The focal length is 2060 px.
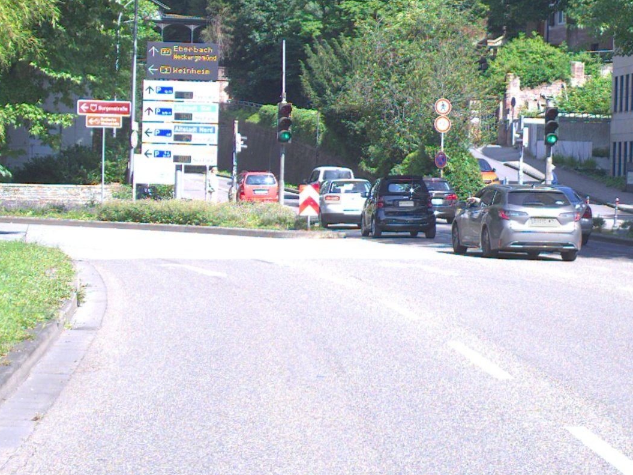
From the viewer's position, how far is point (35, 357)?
1499 centimetres

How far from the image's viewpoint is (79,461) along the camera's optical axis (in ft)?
35.1

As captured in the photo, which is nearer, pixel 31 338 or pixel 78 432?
pixel 78 432

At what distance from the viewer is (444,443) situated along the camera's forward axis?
11.5 meters

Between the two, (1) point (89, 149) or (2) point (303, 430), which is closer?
(2) point (303, 430)

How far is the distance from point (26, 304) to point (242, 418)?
20.7 ft

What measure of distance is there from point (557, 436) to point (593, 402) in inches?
68.3

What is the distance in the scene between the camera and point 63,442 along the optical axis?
11.4 meters

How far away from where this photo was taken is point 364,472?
1036cm

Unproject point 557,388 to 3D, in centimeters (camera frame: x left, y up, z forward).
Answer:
(-169, -105, 1439)

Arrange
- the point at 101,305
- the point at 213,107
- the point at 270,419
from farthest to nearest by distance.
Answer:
the point at 213,107
the point at 101,305
the point at 270,419

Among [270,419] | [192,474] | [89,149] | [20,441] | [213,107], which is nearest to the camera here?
[192,474]

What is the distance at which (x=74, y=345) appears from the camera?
1747 cm

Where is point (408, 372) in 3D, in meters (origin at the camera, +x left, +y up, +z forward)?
(-0.69, -1.02, 15.57)

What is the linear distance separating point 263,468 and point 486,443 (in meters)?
1.63

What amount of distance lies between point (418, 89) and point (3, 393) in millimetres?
63000

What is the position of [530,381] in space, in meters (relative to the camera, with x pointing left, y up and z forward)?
(-1.55, -1.03, 14.89)

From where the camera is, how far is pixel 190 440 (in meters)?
11.6

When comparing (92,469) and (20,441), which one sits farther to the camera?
(20,441)

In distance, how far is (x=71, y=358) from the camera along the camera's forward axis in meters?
16.5

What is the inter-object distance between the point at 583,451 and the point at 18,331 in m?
6.19

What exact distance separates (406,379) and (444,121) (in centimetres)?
5969

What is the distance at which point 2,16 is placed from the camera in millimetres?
35875
